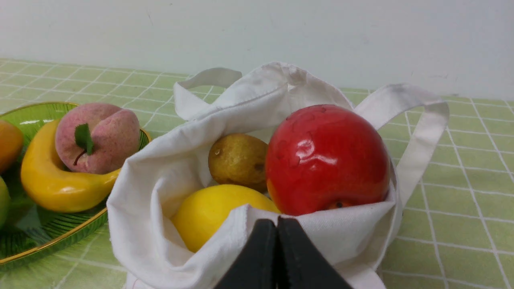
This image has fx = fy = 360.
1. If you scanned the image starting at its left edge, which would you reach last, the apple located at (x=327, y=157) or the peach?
the apple
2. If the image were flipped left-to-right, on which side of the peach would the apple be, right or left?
left
